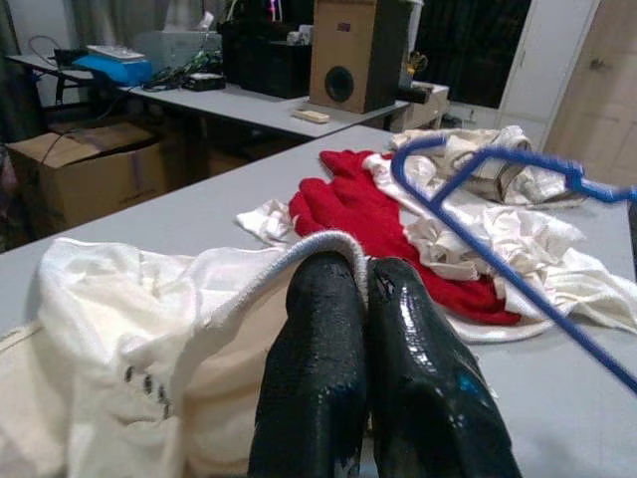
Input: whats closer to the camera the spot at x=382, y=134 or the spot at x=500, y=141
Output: spot at x=500, y=141
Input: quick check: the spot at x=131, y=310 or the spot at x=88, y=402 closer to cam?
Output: spot at x=88, y=402
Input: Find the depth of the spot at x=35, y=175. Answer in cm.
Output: 118.8
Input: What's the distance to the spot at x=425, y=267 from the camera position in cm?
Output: 49.9
